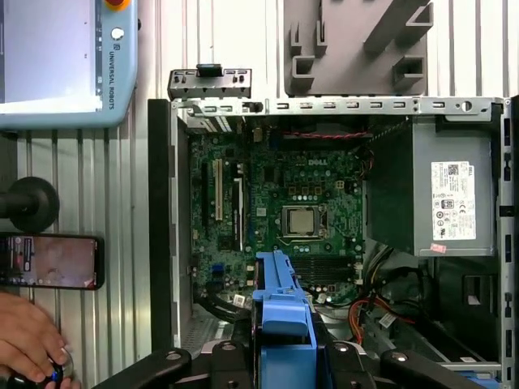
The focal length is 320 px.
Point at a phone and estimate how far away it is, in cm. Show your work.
Position in the image: (42, 259)
Opposite edges: (51, 287), (53, 234)
Size in pixels = √((53 − 51)² + (287 − 234)²) = 53 px
Physical size ≈ 7.8 cm
Depth = focal length × physical size / size in pixels = 320 × 7.8 / 53 = 47.1 cm
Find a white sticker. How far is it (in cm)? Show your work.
Position in the image: (451, 177)
Opposite edges: (452, 161), (454, 239)
Size in pixels = √((454 − 452)² + (239 − 161)²) = 78 px
Physical size ≈ 7.7 cm
Depth = focal length × physical size / size in pixels = 320 × 7.7 / 78 = 31.6 cm
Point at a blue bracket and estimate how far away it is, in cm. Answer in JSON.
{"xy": [289, 365], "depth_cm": 11.7}
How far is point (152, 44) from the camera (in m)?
0.476
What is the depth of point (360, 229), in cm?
45.6
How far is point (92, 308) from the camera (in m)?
0.479
